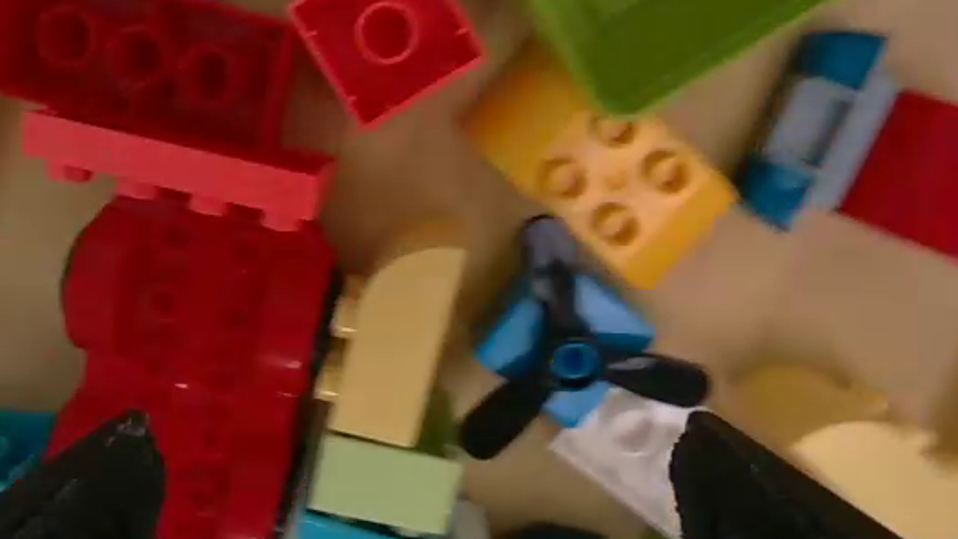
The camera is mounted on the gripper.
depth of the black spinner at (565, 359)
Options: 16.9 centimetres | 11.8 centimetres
16.9 centimetres

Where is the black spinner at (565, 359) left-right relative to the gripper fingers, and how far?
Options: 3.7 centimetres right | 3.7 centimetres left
3.7 centimetres right

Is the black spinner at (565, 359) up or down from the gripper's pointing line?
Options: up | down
down

